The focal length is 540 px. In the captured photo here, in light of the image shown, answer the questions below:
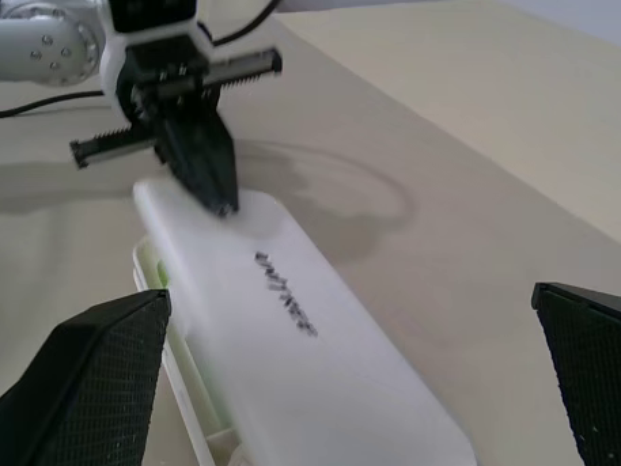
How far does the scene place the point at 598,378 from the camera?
0.079 metres

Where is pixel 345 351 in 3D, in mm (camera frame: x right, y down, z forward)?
(14, 48, 217)

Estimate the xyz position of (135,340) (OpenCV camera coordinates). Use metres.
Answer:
(-0.028, 0.017, 0.083)

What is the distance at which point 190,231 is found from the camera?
26.6cm

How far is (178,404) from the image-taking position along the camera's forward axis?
9.13 inches

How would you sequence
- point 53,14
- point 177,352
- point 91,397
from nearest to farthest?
point 91,397
point 177,352
point 53,14

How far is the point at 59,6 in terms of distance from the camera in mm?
325

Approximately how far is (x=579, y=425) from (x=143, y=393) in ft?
0.232

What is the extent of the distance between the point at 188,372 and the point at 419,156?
286 mm

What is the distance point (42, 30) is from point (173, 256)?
0.592 feet

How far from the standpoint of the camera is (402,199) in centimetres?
38.8

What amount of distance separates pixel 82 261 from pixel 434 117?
351 mm

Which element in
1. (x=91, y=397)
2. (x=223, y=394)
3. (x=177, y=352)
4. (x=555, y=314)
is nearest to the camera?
(x=91, y=397)

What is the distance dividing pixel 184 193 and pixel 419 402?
0.163m

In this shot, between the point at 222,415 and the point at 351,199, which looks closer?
the point at 222,415

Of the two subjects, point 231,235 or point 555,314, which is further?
point 231,235

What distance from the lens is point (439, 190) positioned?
0.401m

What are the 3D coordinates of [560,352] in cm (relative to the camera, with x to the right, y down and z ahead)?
(4.4, 2.1, 9.2)

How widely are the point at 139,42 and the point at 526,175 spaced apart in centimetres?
30.6

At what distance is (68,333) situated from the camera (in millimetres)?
73

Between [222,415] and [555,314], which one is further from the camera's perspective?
[222,415]

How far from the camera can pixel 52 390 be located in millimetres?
62

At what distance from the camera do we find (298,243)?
27.2 centimetres
